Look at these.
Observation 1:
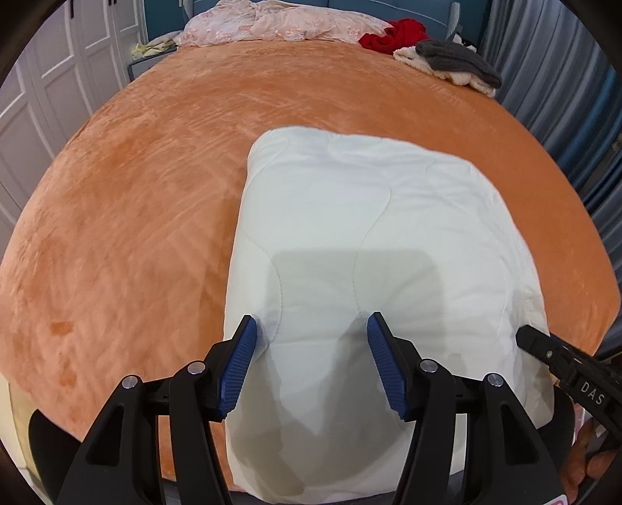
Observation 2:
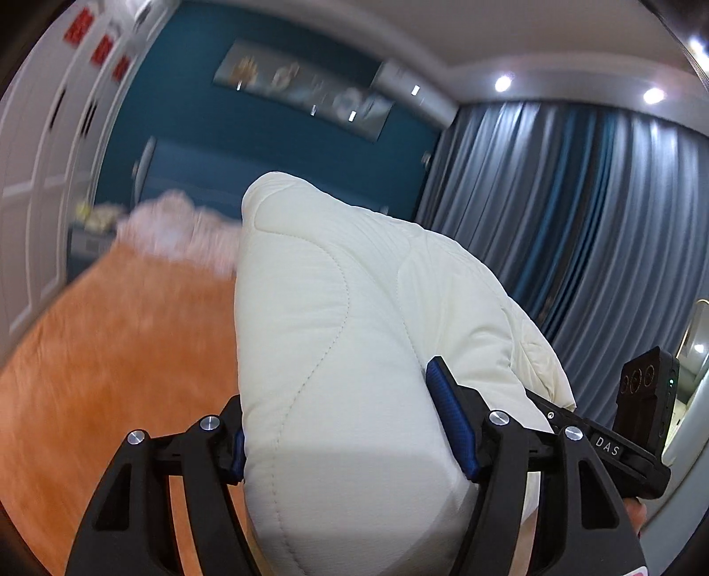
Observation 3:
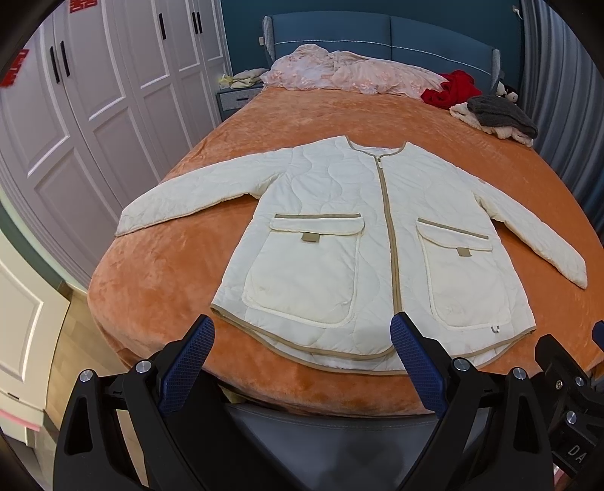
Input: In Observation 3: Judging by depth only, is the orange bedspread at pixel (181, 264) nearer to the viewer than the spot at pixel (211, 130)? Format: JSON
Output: {"answer": true}
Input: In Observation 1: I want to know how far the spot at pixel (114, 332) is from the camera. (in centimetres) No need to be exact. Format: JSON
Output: {"answer_cm": 16}
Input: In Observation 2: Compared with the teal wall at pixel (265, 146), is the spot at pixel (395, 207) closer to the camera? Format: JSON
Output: {"answer": false}
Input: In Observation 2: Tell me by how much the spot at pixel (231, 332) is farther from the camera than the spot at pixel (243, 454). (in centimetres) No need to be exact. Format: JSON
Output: {"answer_cm": 77}
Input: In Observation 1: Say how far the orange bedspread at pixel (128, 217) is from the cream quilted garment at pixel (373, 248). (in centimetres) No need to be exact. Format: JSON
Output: {"answer_cm": 27}
